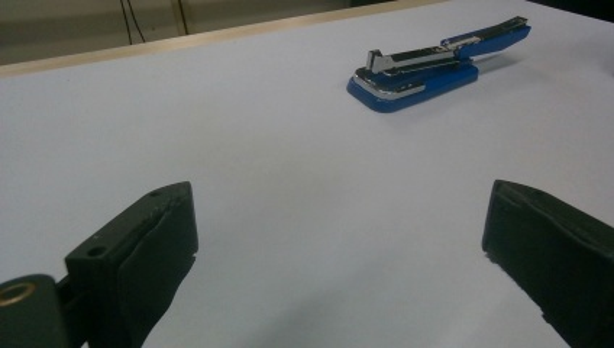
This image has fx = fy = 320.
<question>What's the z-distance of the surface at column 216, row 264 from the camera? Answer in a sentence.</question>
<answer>The surface at column 216, row 264 lies at roughly 16.3 centimeters from the camera.</answer>
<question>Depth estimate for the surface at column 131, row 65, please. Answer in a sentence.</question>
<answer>From the look of it, the surface at column 131, row 65 is 32.0 centimeters from the camera.</answer>
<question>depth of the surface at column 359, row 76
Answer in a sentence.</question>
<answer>In camera coordinates, the surface at column 359, row 76 has a depth of 27.9 centimeters.</answer>
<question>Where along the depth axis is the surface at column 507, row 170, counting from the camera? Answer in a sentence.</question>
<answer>Along the camera's viewing axis, the surface at column 507, row 170 is 22.0 centimeters out.</answer>
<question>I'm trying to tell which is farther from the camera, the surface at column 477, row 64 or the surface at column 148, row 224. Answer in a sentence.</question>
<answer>As for the surface at column 477, row 64 and the surface at column 148, row 224, the farther away is the surface at column 477, row 64.</answer>
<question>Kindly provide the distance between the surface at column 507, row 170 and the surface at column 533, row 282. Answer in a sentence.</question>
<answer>Measured in 3D, the distance from the surface at column 507, row 170 to the surface at column 533, row 282 is 17.2 centimeters.</answer>
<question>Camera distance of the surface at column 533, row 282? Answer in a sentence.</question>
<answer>The scene depth at the surface at column 533, row 282 is 7.4 centimeters.</answer>
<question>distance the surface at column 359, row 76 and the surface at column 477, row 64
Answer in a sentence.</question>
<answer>The estimated distance from the surface at column 477, row 64 to the surface at column 359, row 76 is 15.9 centimeters.</answer>
